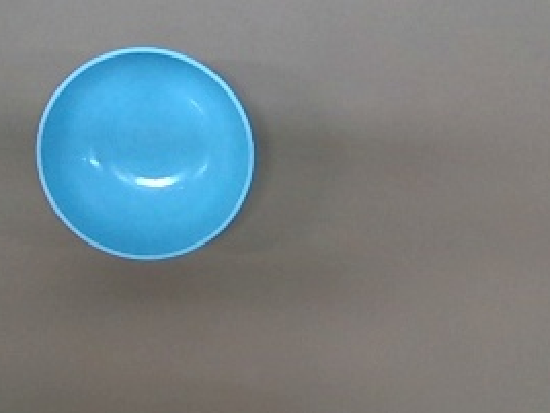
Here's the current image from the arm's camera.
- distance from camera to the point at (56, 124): 49 centimeters.
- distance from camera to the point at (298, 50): 53 centimeters.
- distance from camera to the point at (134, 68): 50 centimeters.
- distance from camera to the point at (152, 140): 53 centimeters.
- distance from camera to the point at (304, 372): 60 centimeters.
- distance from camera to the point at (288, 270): 57 centimeters.
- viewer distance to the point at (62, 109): 49 centimeters.
